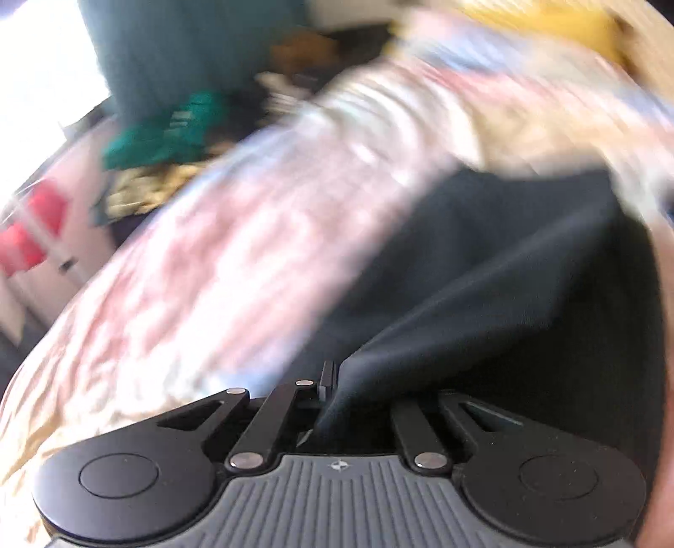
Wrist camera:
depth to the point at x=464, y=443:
0.069 meters
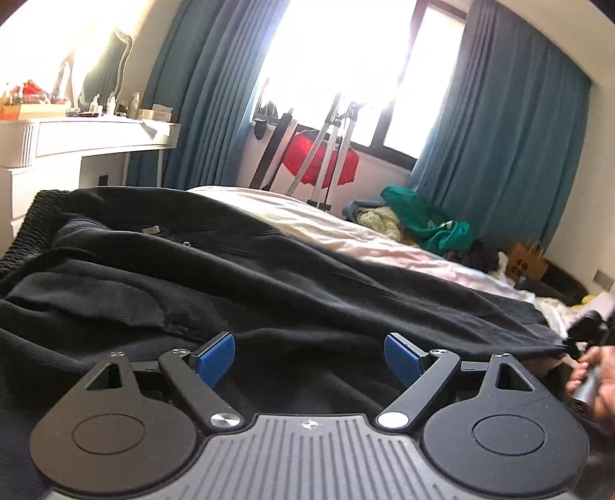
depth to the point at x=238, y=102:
1.515 meters
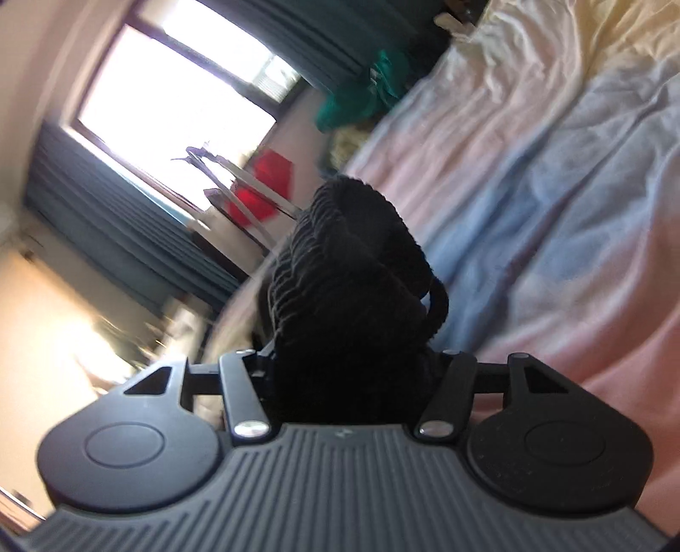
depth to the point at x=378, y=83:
1.202 meters
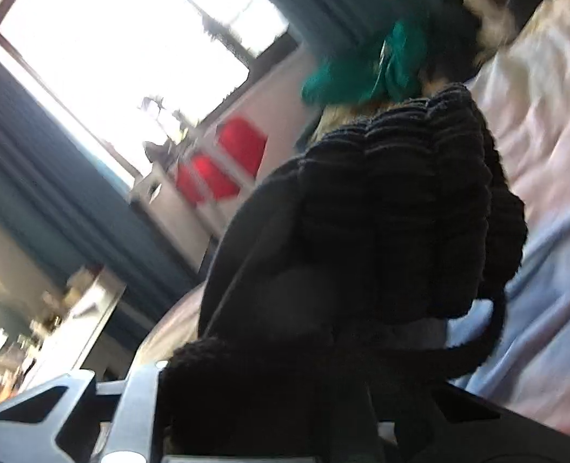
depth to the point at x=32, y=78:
1.801 meters
